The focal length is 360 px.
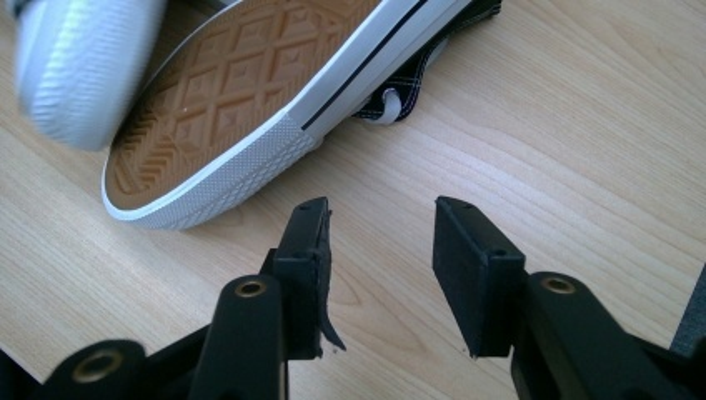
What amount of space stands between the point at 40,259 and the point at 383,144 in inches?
7.67

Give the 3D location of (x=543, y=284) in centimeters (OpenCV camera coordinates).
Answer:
(3.7, 1.6, 6.9)

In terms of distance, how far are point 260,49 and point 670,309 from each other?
0.782 feet

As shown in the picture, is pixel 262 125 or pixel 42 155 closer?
pixel 262 125

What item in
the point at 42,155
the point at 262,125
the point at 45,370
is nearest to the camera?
the point at 262,125

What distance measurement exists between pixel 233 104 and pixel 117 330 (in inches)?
5.20

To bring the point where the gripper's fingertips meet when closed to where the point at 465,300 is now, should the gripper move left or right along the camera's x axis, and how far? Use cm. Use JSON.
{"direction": "right", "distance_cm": 1.7}

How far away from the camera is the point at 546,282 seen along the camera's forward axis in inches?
2.74

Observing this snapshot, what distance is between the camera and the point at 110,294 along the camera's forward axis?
18.6 cm

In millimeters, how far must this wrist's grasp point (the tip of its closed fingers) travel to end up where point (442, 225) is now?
21

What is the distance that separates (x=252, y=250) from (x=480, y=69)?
172 mm

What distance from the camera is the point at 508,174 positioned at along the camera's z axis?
8.04 inches

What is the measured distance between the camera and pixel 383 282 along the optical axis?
189 mm

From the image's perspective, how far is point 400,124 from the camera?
212 millimetres

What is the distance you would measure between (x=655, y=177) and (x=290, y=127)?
20.7 centimetres

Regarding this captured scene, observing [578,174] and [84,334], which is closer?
[84,334]

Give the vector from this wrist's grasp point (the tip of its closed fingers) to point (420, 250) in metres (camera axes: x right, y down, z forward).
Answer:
(0.027, 0.021, 0.081)

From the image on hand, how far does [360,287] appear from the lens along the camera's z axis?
0.617 ft

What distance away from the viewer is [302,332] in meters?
0.08

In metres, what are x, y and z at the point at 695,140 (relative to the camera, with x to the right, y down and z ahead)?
(0.200, -0.034, 0.210)

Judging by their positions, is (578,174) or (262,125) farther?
(578,174)

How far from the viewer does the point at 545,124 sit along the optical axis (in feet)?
0.70

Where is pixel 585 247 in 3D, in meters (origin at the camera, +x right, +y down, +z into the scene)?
(0.125, 0.026, 0.194)

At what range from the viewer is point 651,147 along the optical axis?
0.21m

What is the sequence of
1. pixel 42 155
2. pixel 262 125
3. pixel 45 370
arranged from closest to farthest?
pixel 262 125 < pixel 45 370 < pixel 42 155

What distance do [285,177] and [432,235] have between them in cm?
8.7

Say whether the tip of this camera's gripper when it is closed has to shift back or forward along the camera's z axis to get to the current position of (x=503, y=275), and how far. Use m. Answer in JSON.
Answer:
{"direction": "back", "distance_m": 0.040}
